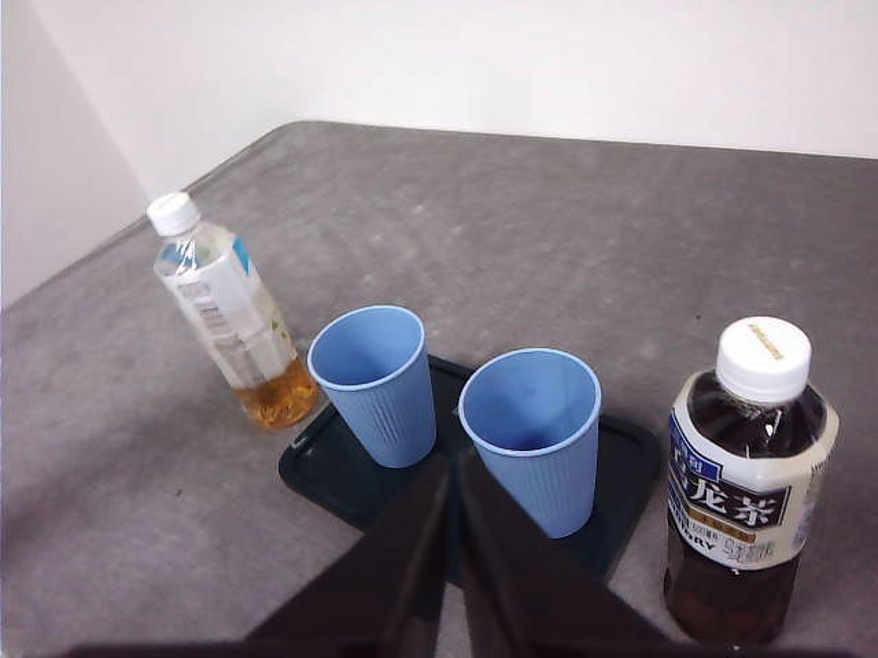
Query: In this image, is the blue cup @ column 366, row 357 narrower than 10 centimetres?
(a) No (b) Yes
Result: (b) Yes
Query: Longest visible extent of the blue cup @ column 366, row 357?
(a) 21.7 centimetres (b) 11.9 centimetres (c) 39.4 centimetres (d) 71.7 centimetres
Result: (b) 11.9 centimetres
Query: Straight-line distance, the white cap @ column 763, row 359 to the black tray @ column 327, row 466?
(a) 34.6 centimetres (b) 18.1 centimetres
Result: (a) 34.6 centimetres
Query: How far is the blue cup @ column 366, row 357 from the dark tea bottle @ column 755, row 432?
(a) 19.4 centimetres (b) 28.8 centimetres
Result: (b) 28.8 centimetres
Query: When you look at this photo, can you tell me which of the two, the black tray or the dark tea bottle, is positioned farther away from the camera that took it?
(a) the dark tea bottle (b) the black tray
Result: (b) the black tray
